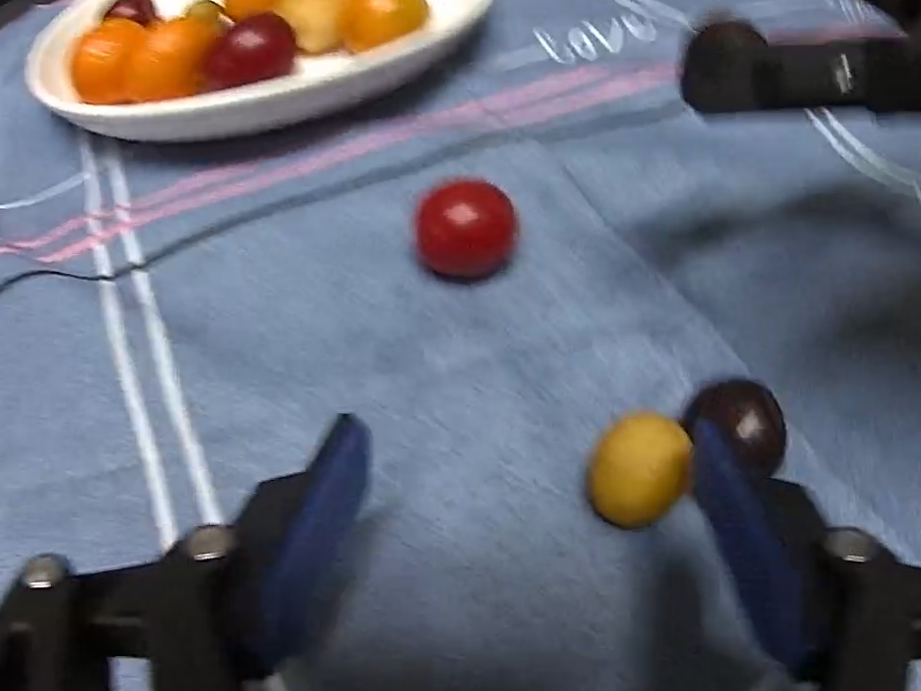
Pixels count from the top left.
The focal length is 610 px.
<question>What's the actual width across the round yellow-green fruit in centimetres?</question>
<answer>Width-wise, the round yellow-green fruit comes in at 2.8 cm.</answer>
